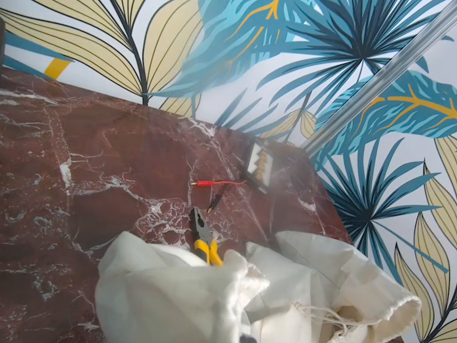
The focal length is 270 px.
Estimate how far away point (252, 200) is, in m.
0.551
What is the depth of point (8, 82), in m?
0.364
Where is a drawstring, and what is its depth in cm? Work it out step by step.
Pixel: (332, 318)
Edge pixels: (293, 301), (347, 326)
Apparent span = sqrt((347 - 293)^2 + (326 - 301)^2) = 60 px
Actual span: about 6.7 cm
Depth = focal length * actual span / apparent span = 270 * 6.7 / 60 = 30.1 cm
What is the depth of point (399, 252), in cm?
69.0
